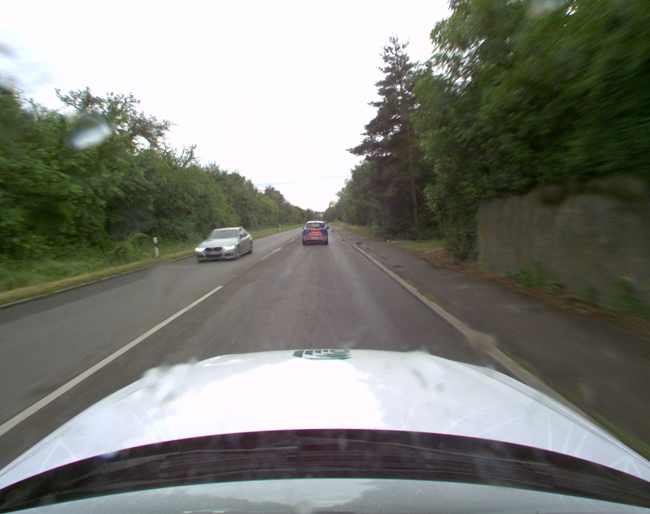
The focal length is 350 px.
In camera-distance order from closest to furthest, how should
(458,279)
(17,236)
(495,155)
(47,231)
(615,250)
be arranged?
1. (615,250)
2. (495,155)
3. (458,279)
4. (17,236)
5. (47,231)

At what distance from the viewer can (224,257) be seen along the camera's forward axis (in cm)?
1534

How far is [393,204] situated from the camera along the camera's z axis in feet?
75.7

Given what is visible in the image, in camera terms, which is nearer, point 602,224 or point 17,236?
point 602,224

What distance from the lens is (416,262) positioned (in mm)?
11596

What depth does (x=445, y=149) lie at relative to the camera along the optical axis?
8.65m

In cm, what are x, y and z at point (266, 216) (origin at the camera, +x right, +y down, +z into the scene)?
(-1184, -830, 6992)

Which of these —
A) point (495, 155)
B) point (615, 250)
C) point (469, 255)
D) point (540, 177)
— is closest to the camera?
point (615, 250)

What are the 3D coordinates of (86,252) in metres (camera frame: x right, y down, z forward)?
(-10.92, -0.22, 15.75)

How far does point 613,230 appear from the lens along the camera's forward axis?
5.04 m

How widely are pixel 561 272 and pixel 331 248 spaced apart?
46.0 feet

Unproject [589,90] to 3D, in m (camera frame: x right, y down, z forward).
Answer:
(3.04, -1.89, 3.88)

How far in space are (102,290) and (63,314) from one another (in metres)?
2.62

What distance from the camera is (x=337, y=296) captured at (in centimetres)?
711

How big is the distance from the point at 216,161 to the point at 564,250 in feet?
195

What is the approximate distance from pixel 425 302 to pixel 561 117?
12.6ft

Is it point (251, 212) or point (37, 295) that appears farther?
point (251, 212)

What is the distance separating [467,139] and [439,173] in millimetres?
3111

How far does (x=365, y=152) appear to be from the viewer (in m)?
20.7

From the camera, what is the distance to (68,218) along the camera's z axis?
48.7 ft

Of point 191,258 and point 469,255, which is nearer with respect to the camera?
point 469,255

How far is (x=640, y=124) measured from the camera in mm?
3765

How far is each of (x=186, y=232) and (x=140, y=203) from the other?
244 inches
